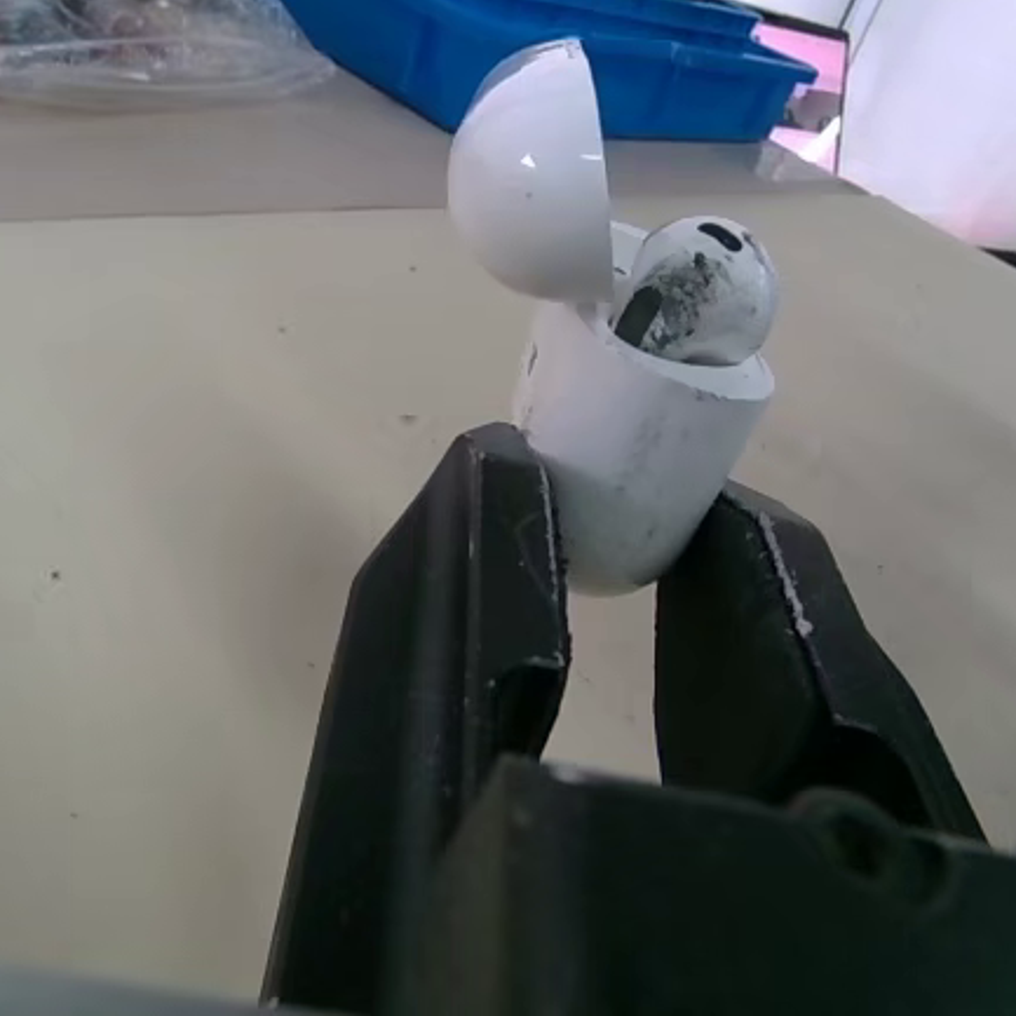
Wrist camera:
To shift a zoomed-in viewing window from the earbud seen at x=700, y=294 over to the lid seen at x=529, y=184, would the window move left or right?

Left

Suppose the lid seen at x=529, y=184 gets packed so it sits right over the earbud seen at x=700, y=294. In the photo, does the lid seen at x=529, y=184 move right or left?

Right

